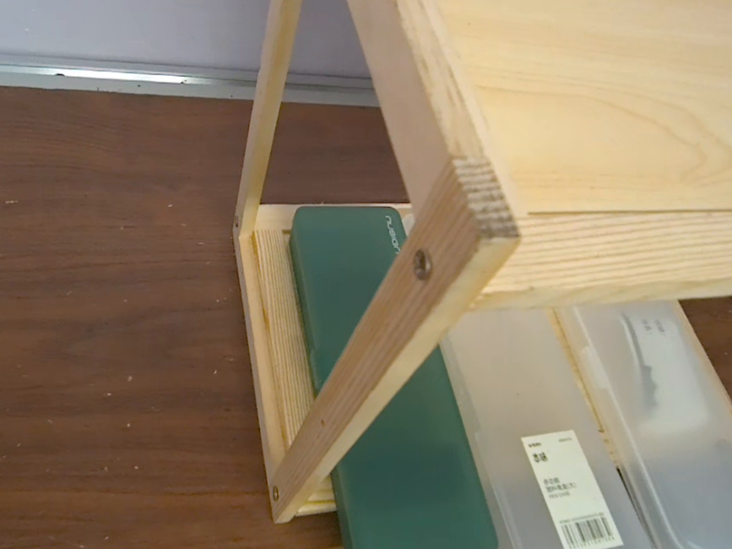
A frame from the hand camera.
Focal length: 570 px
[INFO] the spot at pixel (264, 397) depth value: 0.31m
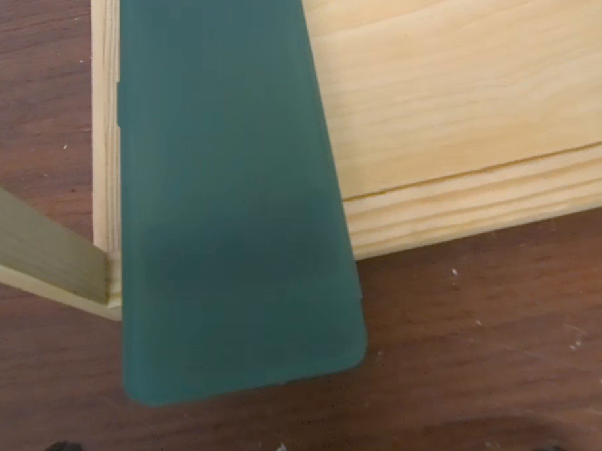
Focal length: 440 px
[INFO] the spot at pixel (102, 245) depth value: 0.17m
